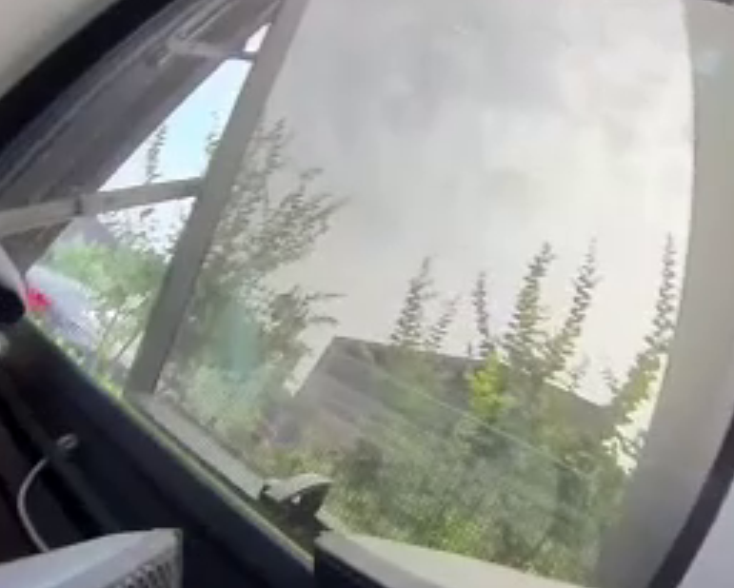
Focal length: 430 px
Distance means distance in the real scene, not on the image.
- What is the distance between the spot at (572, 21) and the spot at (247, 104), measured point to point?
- 44.9 cm
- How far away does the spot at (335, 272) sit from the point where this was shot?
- 53.2 cm
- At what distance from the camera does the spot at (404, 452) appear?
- 46.3 cm
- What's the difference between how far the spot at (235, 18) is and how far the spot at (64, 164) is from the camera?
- 15.7 cm
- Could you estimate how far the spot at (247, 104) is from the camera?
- 60.6 cm
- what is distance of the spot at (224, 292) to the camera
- 58.6 cm
